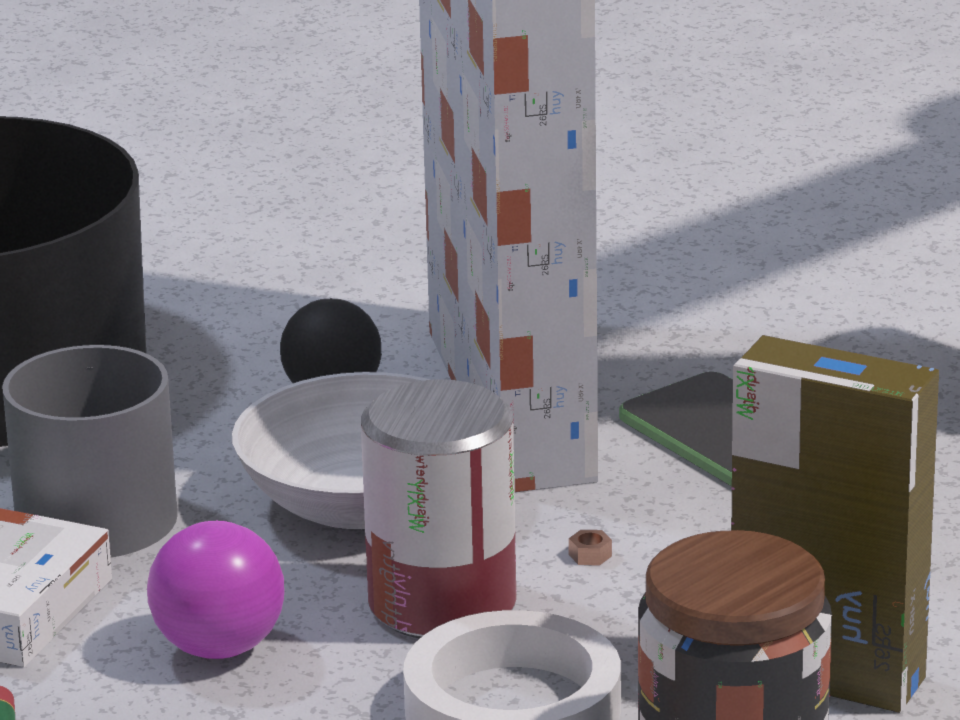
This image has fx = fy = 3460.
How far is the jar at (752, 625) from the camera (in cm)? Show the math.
Physical size ≈ 8.5 cm
Opposite edges: (638, 625), (830, 625)
Size in the image = 830 − 638 = 192 px
Depth = focal length × physical size / size in the image = 3460 × 8.5 / 192 = 153.2 cm
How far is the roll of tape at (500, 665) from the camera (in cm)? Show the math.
Physical size ≈ 10.2 cm
Opposite edges: (404, 665), (620, 665)
Size in the image = 620 − 404 = 216 px
Depth = focal length × physical size / size in the image = 3460 × 10.2 / 216 = 163.4 cm
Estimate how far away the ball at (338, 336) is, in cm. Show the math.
Physical size ≈ 5.5 cm
Opposite edges: (280, 345), (378, 331)
Size in the image = √((378 − 280)² + (345 − 331)²) = 99 px
Depth = focal length × physical size / size in the image = 3460 × 5.5 / 99 = 192.2 cm
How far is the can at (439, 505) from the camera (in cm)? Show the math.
Physical size ≈ 11.9 cm
Opposite edges: (435, 380), (444, 623)
Size in the image = √((444 − 435)² + (623 − 380)²) = 243 px
Depth = focal length × physical size / size in the image = 3460 × 11.9 / 243 = 169.4 cm
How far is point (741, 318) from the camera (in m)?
2.01
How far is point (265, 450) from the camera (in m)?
1.83
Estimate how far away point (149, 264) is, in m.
2.09
